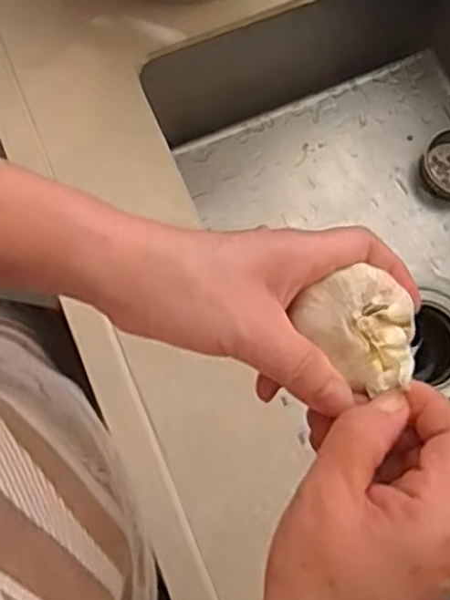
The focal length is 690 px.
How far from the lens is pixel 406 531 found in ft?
0.85

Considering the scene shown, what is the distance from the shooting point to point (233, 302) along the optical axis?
0.29 metres

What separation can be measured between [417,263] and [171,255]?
0.49 metres

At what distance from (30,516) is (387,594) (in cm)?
12.4

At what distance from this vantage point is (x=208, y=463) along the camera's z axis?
49.1 centimetres

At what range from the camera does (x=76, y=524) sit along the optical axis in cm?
28.4

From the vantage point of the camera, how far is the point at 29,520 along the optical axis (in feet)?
0.84

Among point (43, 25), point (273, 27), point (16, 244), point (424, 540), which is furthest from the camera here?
point (273, 27)

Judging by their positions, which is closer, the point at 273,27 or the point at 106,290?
the point at 106,290

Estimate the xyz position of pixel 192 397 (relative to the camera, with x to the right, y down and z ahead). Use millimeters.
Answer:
(-22, 63, 498)

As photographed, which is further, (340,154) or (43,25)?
(340,154)

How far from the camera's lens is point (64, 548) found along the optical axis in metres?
0.27

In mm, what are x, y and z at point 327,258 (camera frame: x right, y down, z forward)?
(46, -19, 311)

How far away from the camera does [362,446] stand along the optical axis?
0.916 ft

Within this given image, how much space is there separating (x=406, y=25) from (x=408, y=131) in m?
0.12

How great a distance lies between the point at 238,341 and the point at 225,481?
0.721 ft

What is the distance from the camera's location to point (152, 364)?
19.65 inches

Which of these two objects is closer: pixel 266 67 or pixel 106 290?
pixel 106 290

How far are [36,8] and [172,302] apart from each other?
1.183 ft

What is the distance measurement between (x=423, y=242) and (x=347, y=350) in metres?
0.45

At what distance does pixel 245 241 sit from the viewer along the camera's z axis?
0.987ft

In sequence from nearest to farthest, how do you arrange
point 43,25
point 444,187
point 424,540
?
point 424,540, point 43,25, point 444,187

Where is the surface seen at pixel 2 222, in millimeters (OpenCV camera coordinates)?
(-89, -32, 284)
